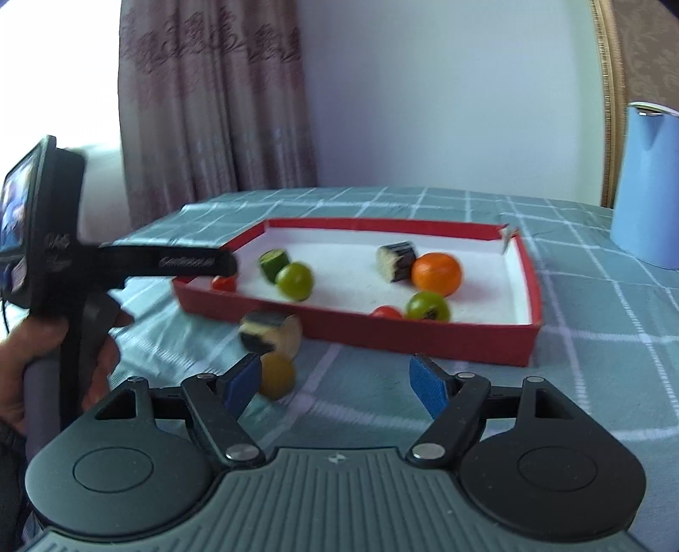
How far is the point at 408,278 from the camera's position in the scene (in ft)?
1.01

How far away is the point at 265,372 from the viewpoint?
0.18 metres

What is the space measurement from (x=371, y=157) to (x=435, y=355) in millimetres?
1212

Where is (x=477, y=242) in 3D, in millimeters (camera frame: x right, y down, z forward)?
(162, -47, 338)

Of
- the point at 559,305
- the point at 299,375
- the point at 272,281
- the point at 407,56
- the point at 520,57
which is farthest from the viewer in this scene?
the point at 407,56

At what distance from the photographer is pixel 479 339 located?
0.613ft

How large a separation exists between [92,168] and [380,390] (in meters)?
1.13

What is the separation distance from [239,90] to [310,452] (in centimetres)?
125.1

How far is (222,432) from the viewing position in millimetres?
62

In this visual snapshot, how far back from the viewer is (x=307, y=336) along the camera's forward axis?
0.783 feet

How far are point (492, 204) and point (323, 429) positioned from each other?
51.7 centimetres

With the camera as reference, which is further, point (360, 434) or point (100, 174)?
point (100, 174)

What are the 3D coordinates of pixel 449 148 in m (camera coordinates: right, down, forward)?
(0.418, -0.503, 1.056)

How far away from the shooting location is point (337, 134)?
51.30 inches

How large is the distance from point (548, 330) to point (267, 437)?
0.22m

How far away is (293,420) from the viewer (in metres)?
0.17

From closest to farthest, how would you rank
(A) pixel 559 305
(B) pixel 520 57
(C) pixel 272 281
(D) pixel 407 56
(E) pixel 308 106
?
1. (A) pixel 559 305
2. (C) pixel 272 281
3. (B) pixel 520 57
4. (D) pixel 407 56
5. (E) pixel 308 106

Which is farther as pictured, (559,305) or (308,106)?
(308,106)

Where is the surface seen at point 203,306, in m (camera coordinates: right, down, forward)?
(-0.123, 0.022, 0.274)

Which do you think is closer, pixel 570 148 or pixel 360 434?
pixel 360 434

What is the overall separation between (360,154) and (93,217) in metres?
1.08

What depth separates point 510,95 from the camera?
823 mm

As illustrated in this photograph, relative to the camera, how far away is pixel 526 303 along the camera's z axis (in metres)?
0.22
